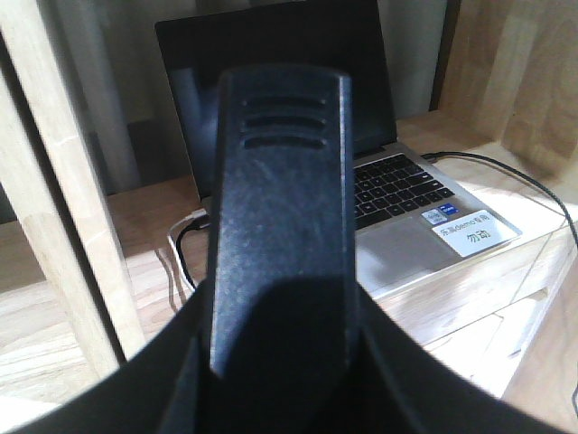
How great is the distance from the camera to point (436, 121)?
74.3cm

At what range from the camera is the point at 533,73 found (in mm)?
597

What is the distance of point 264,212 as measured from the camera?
0.292ft

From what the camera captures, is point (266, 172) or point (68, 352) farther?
point (68, 352)

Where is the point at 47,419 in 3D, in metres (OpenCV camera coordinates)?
(-0.031, 0.030, 0.062)

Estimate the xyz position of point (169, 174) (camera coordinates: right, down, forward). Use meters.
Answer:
(-0.170, -0.038, 0.705)

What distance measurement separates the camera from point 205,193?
56.5 cm

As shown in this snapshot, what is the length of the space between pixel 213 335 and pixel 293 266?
0.020m

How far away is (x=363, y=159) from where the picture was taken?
24.71 inches

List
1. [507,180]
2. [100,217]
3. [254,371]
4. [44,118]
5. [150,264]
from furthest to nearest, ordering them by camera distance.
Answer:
[507,180] → [150,264] → [100,217] → [44,118] → [254,371]

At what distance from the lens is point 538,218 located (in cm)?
54.3

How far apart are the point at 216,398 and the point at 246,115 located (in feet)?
0.178

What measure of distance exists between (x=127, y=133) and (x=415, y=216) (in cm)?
41.5

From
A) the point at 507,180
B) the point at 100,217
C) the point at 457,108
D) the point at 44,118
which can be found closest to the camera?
the point at 44,118

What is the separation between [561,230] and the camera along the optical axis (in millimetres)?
558

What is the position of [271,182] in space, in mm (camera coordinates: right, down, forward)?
(-1, -3, 91)

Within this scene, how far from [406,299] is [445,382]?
1.406 ft

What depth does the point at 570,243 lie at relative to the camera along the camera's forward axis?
59.5 cm

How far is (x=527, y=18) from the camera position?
0.582 m

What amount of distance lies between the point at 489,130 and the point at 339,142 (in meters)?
0.682

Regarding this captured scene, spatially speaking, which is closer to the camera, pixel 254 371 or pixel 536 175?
pixel 254 371

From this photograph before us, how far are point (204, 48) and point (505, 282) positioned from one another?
475mm

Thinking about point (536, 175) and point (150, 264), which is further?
point (536, 175)
